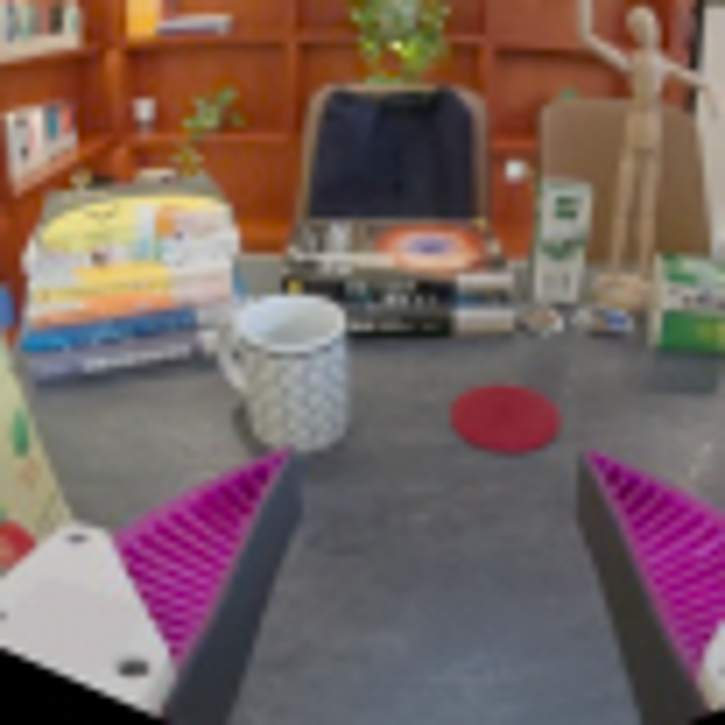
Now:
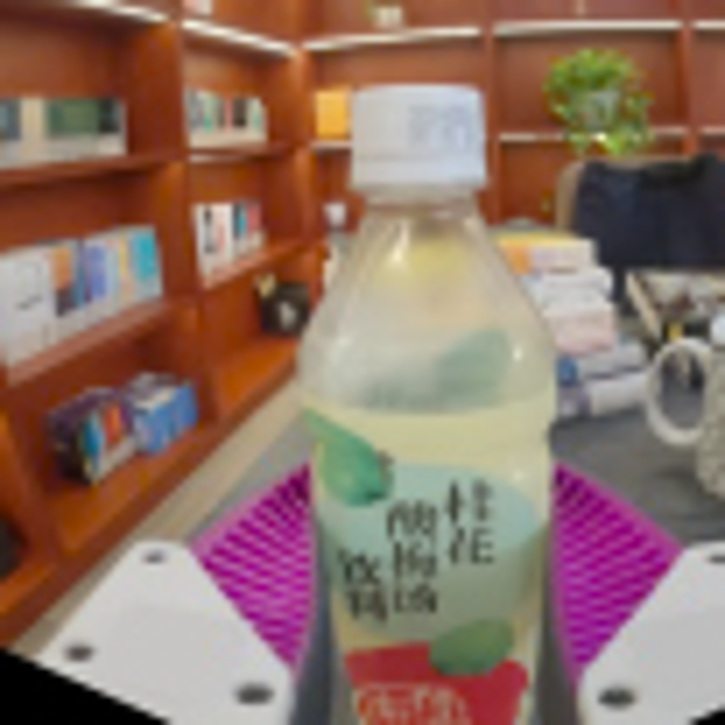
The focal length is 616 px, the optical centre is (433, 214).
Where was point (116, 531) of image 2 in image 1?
out of view
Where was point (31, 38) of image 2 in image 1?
out of view
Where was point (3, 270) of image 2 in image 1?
out of view
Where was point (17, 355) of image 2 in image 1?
out of view
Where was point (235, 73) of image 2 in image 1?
out of view
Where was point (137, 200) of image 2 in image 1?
out of view
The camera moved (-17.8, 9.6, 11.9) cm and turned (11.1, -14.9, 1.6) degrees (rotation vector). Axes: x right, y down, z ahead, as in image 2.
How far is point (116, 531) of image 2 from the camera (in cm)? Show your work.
In image 1: out of view, so can't triangulate
Depth ≈ 128.3 cm
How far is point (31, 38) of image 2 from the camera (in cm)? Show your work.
In image 1: out of view, so can't triangulate
Depth ≈ 139.4 cm
